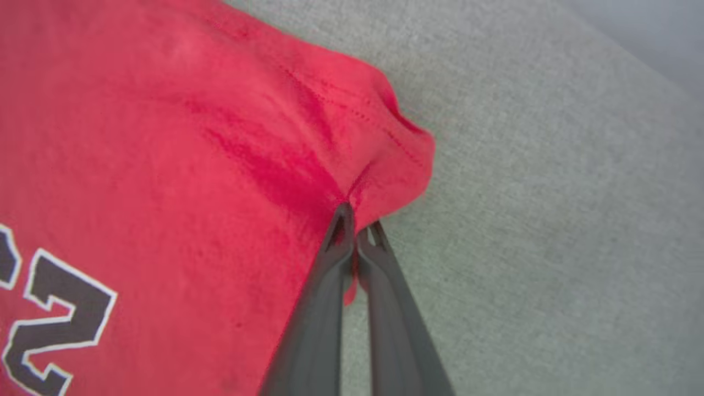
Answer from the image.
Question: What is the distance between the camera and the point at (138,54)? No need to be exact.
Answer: 11 centimetres

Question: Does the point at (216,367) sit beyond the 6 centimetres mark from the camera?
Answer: Yes

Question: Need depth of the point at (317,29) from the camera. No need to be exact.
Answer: 12 centimetres

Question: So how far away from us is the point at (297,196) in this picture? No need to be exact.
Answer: 12 centimetres

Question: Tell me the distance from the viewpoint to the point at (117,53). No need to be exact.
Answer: 11 centimetres

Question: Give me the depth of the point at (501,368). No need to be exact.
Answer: 13 centimetres

